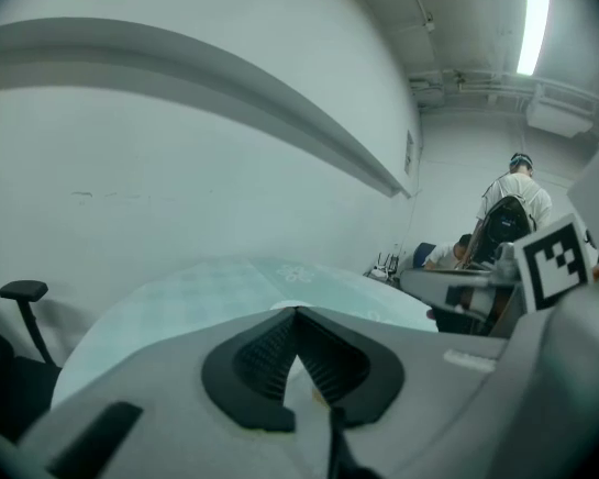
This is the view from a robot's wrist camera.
Going straight from the surface at (386,91) to the surface at (303,86) covers 50 inches.
In this image, the depth of the surface at (395,141) is roughly 59 inches.
The camera sees the surface at (164,182) at a depth of 19 inches.
Between the surface at (335,302) and the surface at (267,189), the one more in the foreground is the surface at (335,302).
Of the surface at (429,141) and the surface at (303,86), the camera is farther from the surface at (429,141).
The straight-line distance between the surface at (429,141) and the surface at (335,302) is 141 inches.
The surface at (164,182) and the surface at (395,141) are 80 inches apart.
